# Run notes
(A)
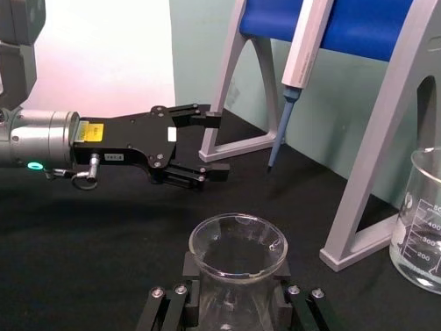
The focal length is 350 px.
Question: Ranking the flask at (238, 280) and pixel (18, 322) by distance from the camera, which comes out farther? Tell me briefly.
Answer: Pixel (18, 322).

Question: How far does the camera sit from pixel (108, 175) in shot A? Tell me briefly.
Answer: 52 centimeters or so.

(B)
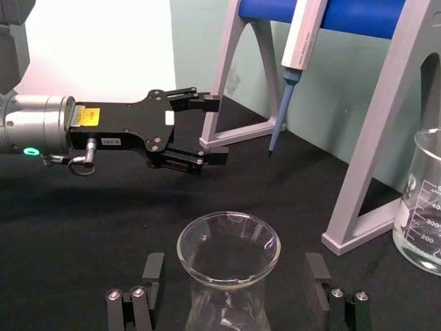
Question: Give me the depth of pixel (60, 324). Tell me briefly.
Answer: The depth is 28 centimeters.

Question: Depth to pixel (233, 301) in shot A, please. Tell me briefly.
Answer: I'd estimate 14 centimeters.

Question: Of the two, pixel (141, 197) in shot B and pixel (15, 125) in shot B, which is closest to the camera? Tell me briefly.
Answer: Closer: pixel (15, 125) in shot B

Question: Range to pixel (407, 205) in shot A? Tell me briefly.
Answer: It's about 33 centimeters away.

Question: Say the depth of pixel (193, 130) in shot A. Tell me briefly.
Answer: I'd estimate 70 centimeters.

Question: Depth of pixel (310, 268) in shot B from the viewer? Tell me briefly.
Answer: 15 centimeters from the camera.

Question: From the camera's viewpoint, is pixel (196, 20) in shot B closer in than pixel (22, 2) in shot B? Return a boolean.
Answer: False

